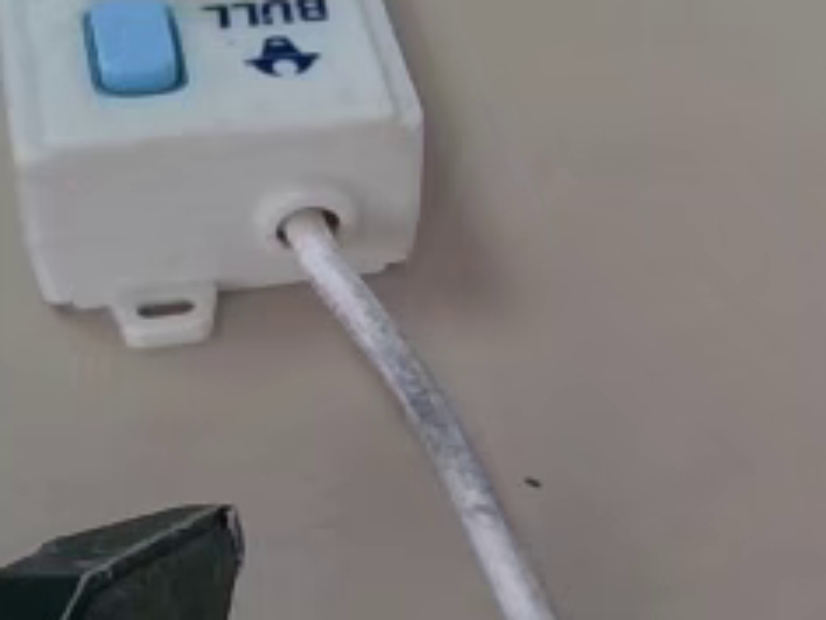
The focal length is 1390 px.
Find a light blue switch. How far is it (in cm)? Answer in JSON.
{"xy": [127, 29], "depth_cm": 19.7}
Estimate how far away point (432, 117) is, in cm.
25.0
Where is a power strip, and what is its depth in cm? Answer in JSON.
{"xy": [204, 85], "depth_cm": 19.7}
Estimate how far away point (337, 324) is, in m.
0.224
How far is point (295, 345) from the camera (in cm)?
22.1
